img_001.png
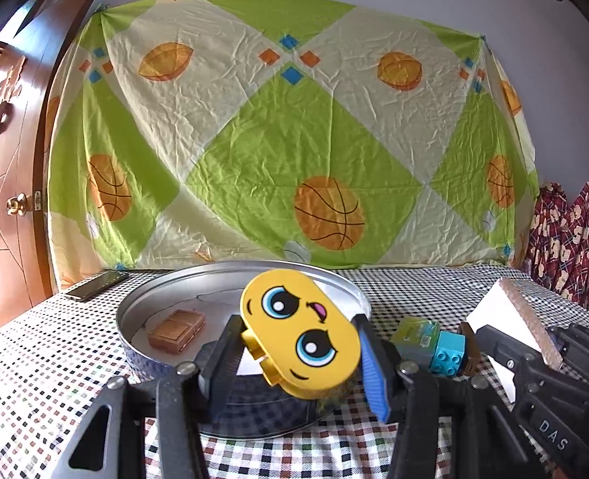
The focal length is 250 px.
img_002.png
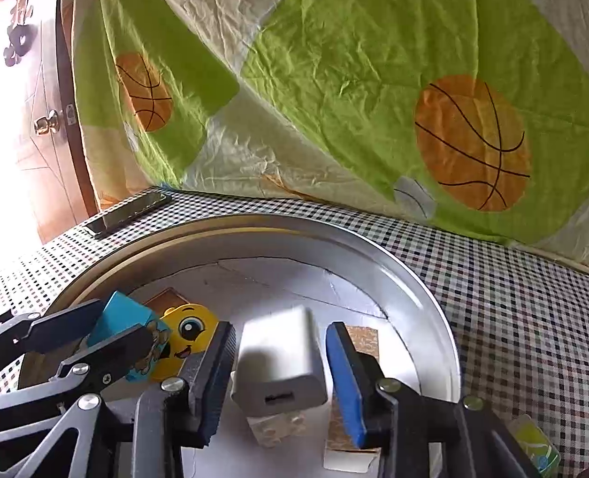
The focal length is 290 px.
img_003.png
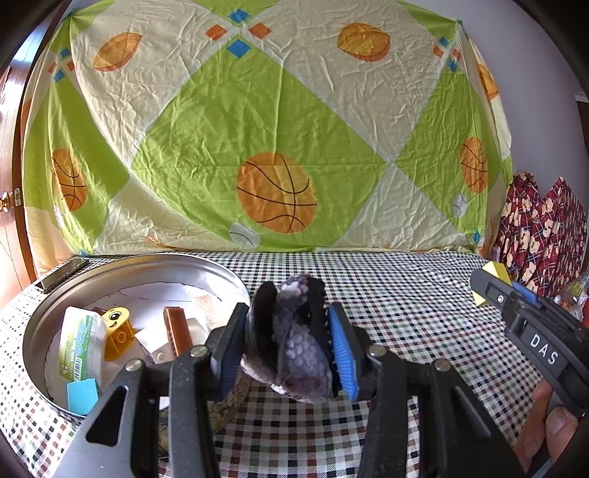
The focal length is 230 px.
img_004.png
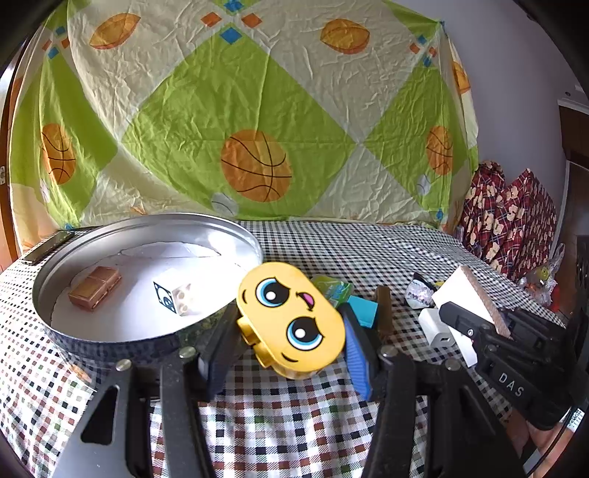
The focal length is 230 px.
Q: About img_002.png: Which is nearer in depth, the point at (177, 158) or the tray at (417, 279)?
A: the tray at (417, 279)
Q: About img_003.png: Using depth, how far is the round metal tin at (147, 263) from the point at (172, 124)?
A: 26.7 centimetres
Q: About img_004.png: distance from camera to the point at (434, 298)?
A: 16.7 centimetres
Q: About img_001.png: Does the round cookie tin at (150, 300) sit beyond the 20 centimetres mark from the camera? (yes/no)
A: yes
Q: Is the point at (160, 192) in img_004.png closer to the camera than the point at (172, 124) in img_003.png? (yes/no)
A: no
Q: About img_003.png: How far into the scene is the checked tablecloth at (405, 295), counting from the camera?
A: 33.7 centimetres
